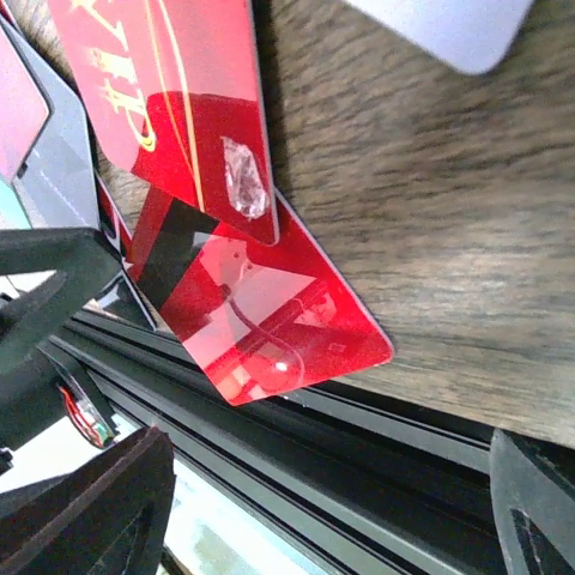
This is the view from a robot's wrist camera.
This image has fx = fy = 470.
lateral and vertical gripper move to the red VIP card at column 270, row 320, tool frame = left 1.3 cm, up 2.5 cm
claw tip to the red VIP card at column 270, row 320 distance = 3.0 cm
